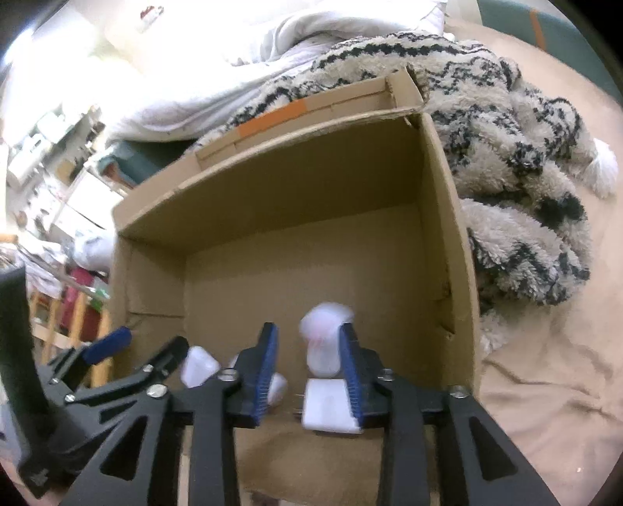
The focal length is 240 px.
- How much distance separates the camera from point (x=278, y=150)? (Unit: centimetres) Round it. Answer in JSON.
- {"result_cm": 11}
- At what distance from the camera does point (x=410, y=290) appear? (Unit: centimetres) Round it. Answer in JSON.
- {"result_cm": 17}
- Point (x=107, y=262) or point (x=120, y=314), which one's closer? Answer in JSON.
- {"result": "point (x=120, y=314)"}
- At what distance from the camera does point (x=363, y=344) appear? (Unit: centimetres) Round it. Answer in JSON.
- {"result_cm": 18}
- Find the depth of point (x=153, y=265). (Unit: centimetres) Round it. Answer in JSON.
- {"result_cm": 23}
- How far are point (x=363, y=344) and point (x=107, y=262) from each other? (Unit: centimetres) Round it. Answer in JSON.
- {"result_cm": 207}
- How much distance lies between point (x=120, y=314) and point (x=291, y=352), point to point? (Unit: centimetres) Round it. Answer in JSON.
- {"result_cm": 18}
